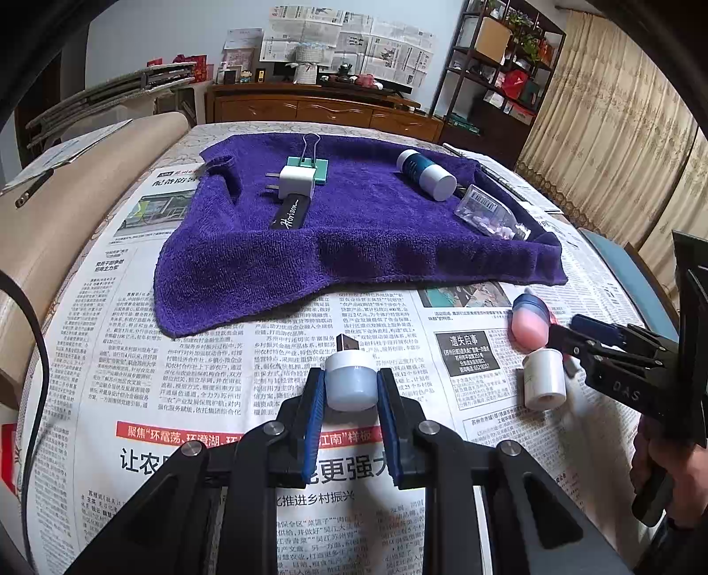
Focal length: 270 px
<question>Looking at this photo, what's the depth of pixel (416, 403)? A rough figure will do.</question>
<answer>Around 9 centimetres</answer>
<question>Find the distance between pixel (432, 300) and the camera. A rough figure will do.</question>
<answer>Around 18 centimetres</answer>
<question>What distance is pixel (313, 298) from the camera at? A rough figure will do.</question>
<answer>Around 16 centimetres</answer>
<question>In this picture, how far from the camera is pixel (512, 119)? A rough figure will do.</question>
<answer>Around 180 centimetres</answer>
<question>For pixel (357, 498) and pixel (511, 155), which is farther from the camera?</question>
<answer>Pixel (511, 155)</answer>
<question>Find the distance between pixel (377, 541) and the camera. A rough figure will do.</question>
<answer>Around 8 centimetres</answer>
